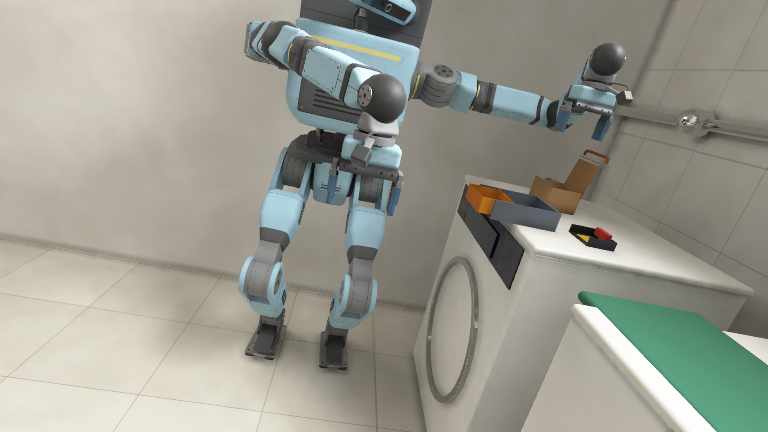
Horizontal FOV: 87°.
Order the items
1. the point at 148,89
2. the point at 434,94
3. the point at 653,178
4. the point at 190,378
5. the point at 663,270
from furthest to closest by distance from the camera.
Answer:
the point at 148,89 > the point at 653,178 > the point at 190,378 > the point at 434,94 > the point at 663,270

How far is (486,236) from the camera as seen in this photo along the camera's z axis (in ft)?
4.20

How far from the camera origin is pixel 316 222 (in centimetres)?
212.7

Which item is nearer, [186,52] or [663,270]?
[663,270]

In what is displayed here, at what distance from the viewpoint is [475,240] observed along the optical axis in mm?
1414

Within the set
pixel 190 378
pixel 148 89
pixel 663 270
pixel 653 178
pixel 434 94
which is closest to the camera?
pixel 663 270

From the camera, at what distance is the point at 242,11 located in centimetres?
177.6

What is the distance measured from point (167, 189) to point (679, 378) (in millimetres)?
2118

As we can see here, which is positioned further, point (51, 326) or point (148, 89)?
point (148, 89)

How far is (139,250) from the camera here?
213.4 centimetres

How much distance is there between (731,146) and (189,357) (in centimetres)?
215.1

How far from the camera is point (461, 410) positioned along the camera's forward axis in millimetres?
1243

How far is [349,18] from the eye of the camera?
1353 mm

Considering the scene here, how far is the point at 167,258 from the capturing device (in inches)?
84.93

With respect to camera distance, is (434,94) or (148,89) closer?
(434,94)

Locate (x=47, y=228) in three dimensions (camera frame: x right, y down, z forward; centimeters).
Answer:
(-171.7, 6.4, 207.0)

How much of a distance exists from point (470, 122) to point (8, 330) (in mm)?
2092

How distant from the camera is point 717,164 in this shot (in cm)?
146.0

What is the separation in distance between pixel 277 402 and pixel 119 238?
128.7 cm

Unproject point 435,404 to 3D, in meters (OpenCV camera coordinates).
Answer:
(0.189, 0.690, 1.486)

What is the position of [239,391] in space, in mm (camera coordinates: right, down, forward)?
(-537, 652, 1507)

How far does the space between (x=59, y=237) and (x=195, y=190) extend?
76.4 centimetres

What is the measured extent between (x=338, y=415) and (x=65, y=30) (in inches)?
78.37
